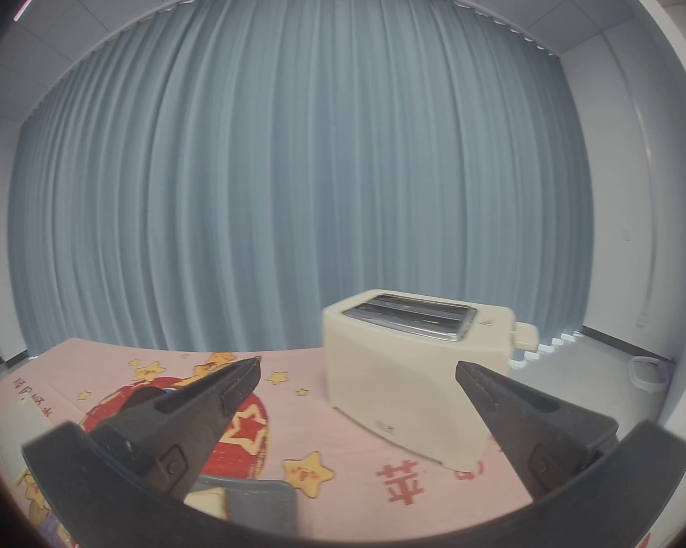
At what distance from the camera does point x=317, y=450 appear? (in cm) 21.7
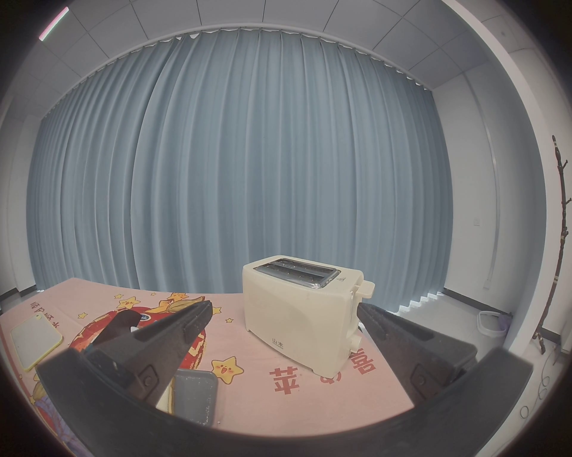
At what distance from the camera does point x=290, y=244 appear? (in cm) 103.3
